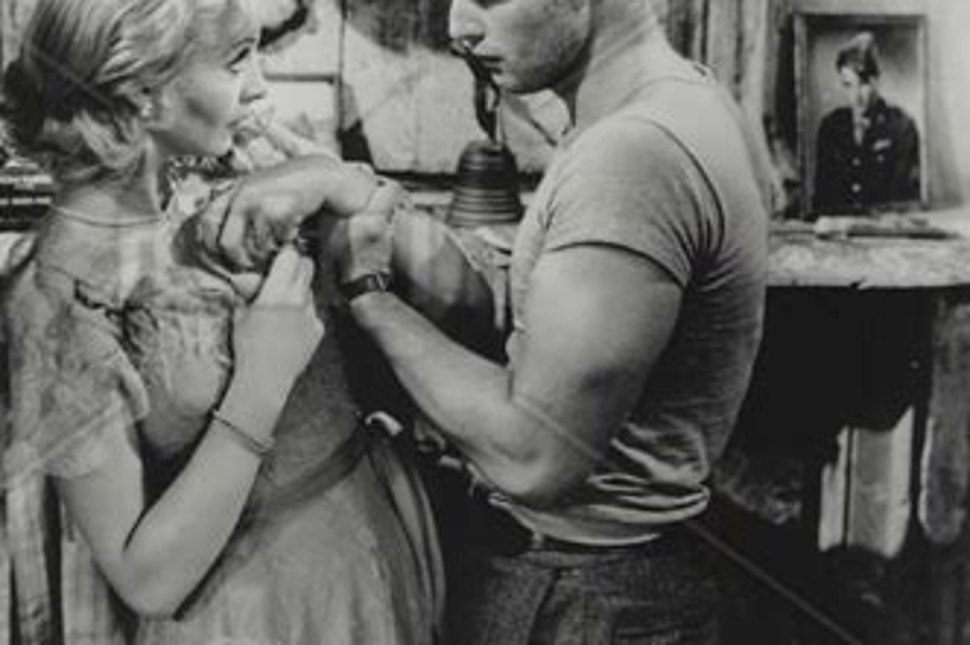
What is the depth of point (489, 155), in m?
2.027
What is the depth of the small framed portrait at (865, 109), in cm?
216.0
